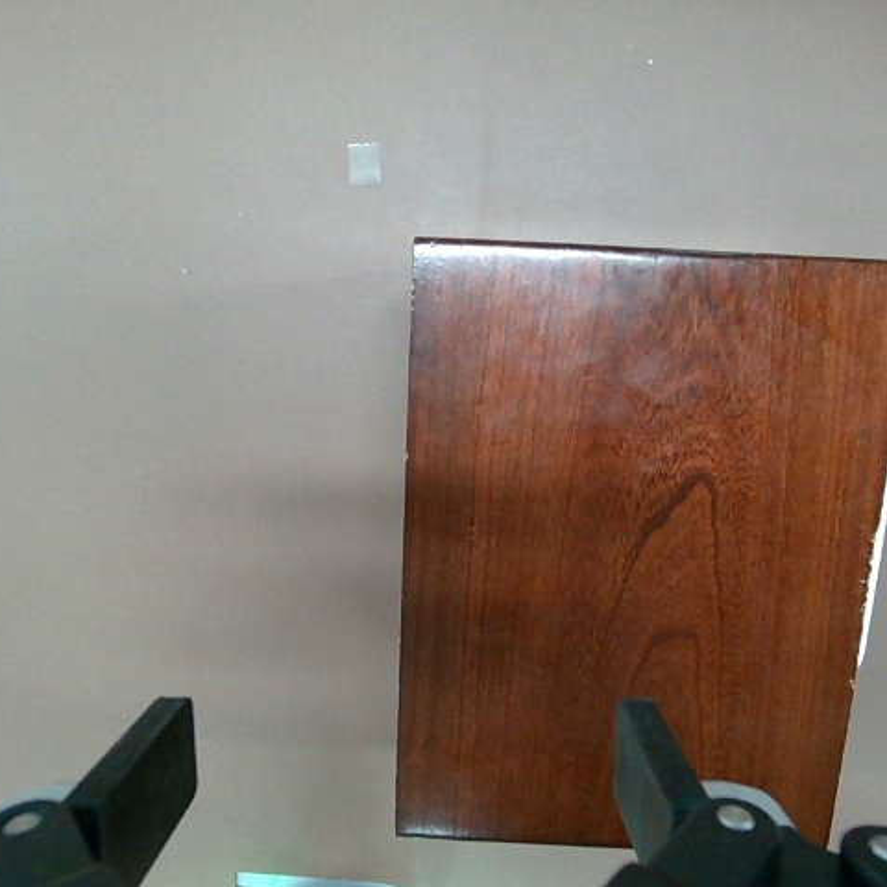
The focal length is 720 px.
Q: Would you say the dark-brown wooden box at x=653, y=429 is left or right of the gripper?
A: Should be right.
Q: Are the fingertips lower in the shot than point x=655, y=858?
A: No.
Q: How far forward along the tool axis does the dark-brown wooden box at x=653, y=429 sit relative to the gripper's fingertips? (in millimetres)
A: Around 217 millimetres to go.
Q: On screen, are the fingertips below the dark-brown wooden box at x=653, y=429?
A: Yes.
